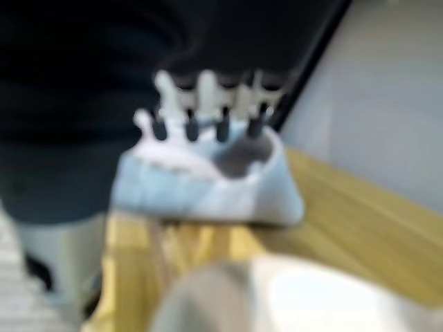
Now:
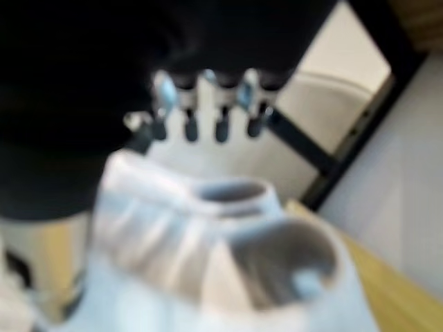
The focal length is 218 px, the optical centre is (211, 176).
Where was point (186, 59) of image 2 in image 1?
on the gripper
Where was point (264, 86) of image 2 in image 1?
on the gripper
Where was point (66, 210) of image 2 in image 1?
on the gripper
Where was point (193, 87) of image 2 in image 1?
on the gripper
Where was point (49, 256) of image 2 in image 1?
on the gripper
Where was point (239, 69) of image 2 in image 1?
on the gripper
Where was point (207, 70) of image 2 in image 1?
on the gripper
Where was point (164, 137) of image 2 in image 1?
on the gripper
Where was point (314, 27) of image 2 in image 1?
on the gripper
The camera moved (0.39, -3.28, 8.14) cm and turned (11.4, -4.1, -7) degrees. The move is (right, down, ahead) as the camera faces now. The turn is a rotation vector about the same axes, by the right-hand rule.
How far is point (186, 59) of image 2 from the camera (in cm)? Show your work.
Match in image 1: it moves with the camera, so can't triangulate
Depth by eye ≈ 7.4 cm
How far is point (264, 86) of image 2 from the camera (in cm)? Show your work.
Match in image 1: it moves with the camera, so can't triangulate
Depth by eye ≈ 11.4 cm
